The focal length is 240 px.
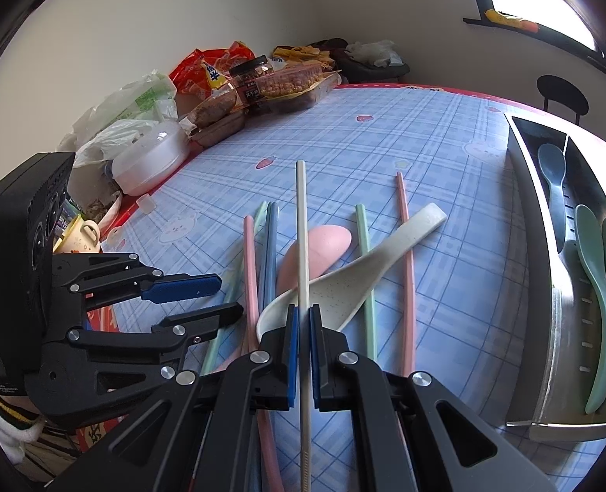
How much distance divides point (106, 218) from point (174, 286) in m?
0.403

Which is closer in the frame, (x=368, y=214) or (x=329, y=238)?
(x=329, y=238)

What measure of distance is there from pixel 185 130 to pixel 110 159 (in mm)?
217

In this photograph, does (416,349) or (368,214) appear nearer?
(416,349)

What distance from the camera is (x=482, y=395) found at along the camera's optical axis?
76 mm

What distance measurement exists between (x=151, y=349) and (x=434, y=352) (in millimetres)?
142

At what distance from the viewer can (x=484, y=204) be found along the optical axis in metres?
0.148

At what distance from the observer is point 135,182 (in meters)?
0.396

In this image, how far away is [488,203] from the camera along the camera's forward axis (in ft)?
0.483

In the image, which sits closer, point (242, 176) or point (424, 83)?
point (242, 176)

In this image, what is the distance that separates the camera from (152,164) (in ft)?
1.277

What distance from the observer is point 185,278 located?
5.98 inches

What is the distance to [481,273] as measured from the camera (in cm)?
11.8

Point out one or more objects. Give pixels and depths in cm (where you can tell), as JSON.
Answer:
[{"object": "white lidded container", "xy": [147, 161], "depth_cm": 38.1}, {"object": "pink spoon", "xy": [323, 247], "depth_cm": 15.3}, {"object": "cream spoon", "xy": [362, 263], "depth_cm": 13.3}, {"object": "blue spoon", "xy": [553, 173]}, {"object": "jar", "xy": [248, 80], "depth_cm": 42.3}, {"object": "cream chopstick", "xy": [301, 223]}]

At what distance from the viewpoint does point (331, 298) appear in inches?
5.09

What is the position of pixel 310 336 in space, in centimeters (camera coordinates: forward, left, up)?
(9.7, -0.3, -3.9)

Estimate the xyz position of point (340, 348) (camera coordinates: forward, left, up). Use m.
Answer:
(0.088, -0.015, -0.041)

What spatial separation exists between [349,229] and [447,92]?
38.8cm
